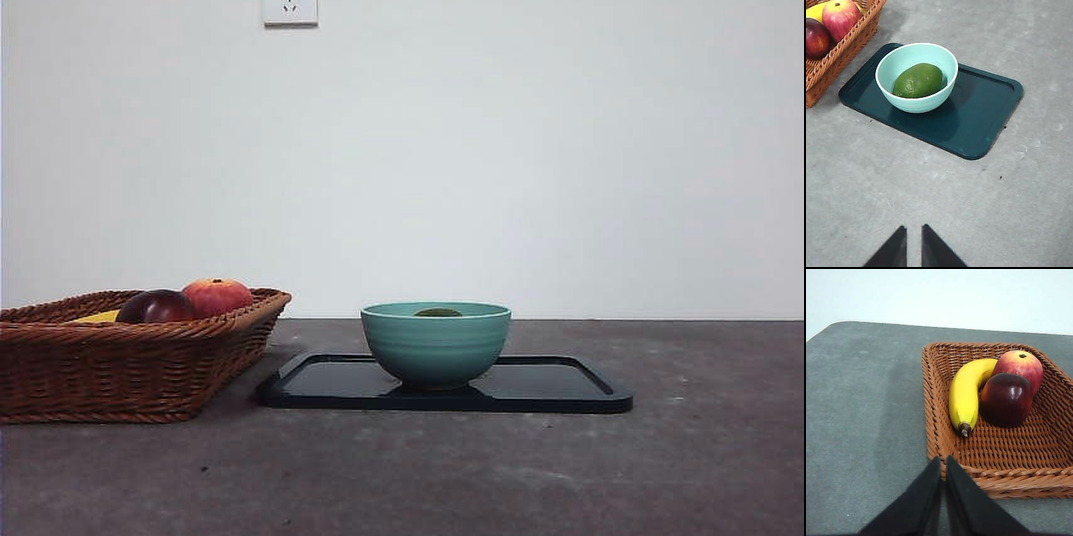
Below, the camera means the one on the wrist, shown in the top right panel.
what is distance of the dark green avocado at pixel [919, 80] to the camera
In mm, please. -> Roughly 442 mm.
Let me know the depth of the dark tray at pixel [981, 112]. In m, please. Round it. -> Roughly 0.46 m.
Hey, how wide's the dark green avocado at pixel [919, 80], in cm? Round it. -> Roughly 7 cm.
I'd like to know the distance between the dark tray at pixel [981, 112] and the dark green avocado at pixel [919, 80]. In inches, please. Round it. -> Roughly 4 in.
